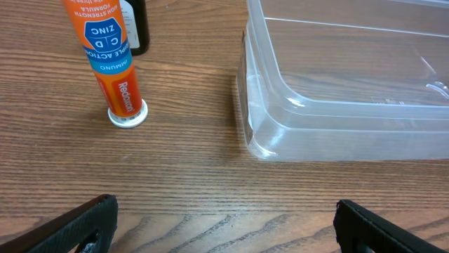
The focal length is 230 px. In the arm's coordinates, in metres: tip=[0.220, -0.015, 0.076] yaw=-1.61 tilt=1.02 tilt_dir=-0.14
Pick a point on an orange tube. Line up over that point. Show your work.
Orange tube: at (95, 16)
Spot straight below the gripper: (204, 234)
Error right in the image ≈ -0.072 m
Error up in the image ≈ 0.089 m
Image right, in the arm's axes = (cos(yaw), sin(yaw)) = (cos(-1.61), sin(-1.61)) = (-0.039, -0.999)
Image up, in the arm's axes = (-sin(yaw), cos(yaw)) = (0.999, -0.039)
Move = error right × image right + error up × image up = -0.072 × (-0.039, -0.999) + 0.089 × (0.999, -0.039) = (0.092, 0.068) m
Target = tip + move = (0.220, -0.015) + (0.092, 0.068) = (0.312, 0.053) m
Length of the move = √(0.092² + 0.068²) = 0.114 m
Lined up to begin with (within 0.02 m)? 0.114 ≥ 0.02, so no
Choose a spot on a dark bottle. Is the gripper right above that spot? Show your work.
Dark bottle: at (139, 37)
Spot straight below the gripper: (204, 234)
Error right in the image ≈ -0.080 m
Error up in the image ≈ 0.179 m
Image right, in the arm's axes = (cos(yaw), sin(yaw)) = (cos(-1.61), sin(-1.61)) = (-0.039, -0.999)
Image up, in the arm's axes = (-sin(yaw), cos(yaw)) = (0.999, -0.039)
Move = error right × image right + error up × image up = -0.080 × (-0.039, -0.999) + 0.179 × (0.999, -0.039) = (0.182, 0.073) m
Target = tip + move = (0.220, -0.015) + (0.182, 0.073) = (0.402, 0.058) m
Length of the move = √(0.182² + 0.073²) = 0.196 m
Lined up (within 0.02 m)? 0.196 ≥ 0.02, so no
